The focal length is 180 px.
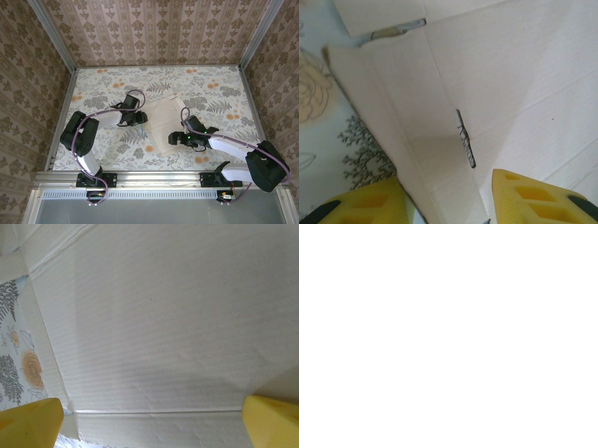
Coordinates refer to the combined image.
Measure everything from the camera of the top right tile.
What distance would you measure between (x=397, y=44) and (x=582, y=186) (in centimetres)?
21.6

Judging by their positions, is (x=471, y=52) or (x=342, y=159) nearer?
(x=342, y=159)

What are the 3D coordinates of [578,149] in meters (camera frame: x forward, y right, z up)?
(0.172, 0.122, -0.035)

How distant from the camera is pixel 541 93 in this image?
0.460ft

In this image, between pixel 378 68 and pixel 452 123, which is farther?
pixel 452 123

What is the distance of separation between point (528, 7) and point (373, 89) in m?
0.112

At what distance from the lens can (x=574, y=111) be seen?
0.526ft

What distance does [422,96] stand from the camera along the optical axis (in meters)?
0.099

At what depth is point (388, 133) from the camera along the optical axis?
0.303ft

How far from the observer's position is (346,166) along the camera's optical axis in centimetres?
8.2

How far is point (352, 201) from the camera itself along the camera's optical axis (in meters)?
0.065

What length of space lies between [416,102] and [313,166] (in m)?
0.054

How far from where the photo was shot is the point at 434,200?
0.378 ft

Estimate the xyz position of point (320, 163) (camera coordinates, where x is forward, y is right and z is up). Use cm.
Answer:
(7.7, -5.6, -2.2)

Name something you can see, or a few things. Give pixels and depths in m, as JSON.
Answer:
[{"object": "paper box", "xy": [439, 154], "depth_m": 0.111}]

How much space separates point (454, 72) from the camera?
0.345ft
